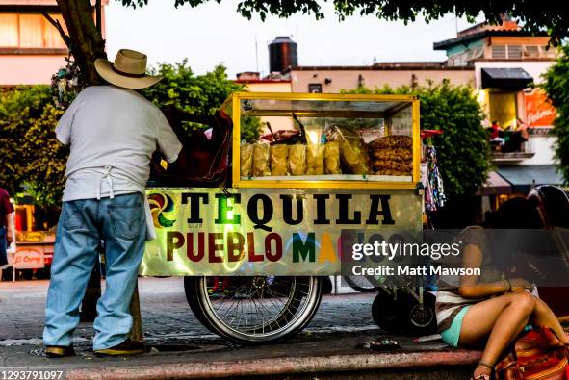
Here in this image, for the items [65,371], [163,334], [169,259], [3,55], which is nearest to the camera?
[65,371]

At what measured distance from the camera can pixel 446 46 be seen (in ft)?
195

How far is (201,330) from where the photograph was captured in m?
7.72

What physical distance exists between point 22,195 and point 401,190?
24023 mm

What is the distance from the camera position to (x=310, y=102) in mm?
7044

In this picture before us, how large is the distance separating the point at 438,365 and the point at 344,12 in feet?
17.9

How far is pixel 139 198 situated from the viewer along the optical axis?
5875mm

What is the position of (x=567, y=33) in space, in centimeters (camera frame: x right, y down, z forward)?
(295, -164, 940)

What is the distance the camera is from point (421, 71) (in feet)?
149

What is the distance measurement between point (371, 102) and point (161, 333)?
103 inches

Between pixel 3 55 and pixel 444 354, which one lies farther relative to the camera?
pixel 3 55

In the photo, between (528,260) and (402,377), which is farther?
(528,260)

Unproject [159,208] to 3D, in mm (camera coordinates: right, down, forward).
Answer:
(-877, 128, 6319)

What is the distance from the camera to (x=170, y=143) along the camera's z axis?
607cm

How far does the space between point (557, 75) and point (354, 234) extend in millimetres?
31367

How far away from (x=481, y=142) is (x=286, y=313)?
31430 millimetres

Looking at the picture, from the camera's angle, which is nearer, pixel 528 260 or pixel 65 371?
pixel 65 371

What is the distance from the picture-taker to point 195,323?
838cm

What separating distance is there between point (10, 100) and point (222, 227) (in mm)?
24891

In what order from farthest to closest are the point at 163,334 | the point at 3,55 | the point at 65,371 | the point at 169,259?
the point at 3,55, the point at 163,334, the point at 169,259, the point at 65,371

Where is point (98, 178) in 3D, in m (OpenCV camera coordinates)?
(-1.17, -0.07, 5.70)

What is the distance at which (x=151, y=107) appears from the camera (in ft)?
19.7

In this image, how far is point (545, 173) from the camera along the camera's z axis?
1755 inches
